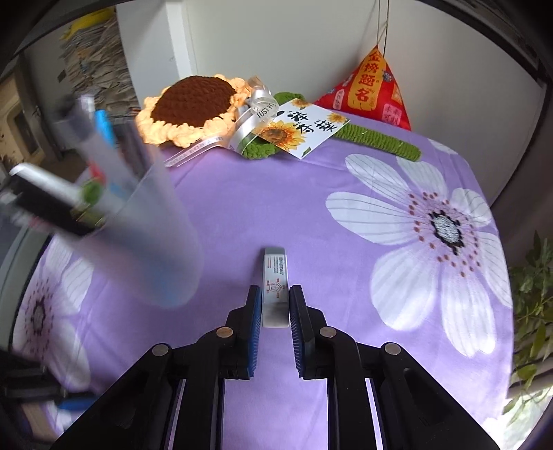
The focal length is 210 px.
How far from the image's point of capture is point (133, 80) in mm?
465

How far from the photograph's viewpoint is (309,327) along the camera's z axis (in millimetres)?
84

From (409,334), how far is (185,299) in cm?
16.6

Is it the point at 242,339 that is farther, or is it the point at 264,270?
the point at 264,270

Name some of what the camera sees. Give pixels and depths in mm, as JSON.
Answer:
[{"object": "white eraser-like bar", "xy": [275, 277], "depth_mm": 135}]

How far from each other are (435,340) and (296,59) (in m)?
0.60

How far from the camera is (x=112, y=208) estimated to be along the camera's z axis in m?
0.06

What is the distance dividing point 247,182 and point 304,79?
43.3 cm

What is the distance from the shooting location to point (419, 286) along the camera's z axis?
14.0cm

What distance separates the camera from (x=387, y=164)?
22.7cm

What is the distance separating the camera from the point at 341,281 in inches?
5.86

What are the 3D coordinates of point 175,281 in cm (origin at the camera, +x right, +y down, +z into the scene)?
(-6.6, 3.0, 12.9)

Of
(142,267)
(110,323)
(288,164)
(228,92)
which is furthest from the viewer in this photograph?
(228,92)

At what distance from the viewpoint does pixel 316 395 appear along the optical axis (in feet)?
0.34

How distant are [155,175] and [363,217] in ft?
0.55

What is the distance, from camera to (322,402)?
10.0 cm

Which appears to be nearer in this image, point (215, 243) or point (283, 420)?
point (283, 420)

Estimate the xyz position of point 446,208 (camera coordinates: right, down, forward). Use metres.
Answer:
(0.197, -0.032, 0.184)
